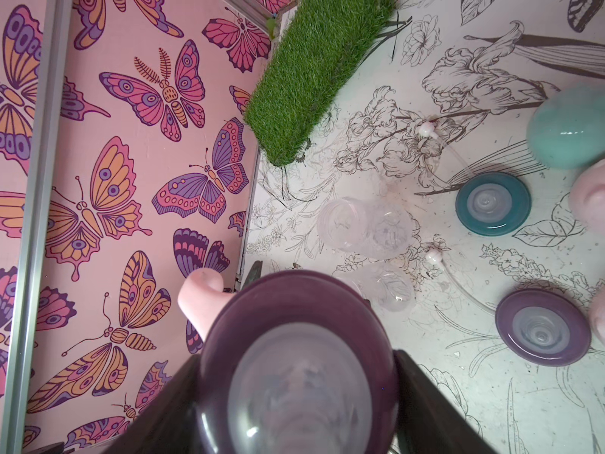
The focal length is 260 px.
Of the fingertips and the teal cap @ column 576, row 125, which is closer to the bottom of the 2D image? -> the fingertips
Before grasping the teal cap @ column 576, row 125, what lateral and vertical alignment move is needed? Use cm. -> right 24.2 / up 5.9
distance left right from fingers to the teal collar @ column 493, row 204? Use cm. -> right 20.8
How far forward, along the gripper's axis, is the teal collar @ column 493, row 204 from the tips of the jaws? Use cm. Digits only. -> 19.0
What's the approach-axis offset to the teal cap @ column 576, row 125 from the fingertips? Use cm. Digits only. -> 17.3
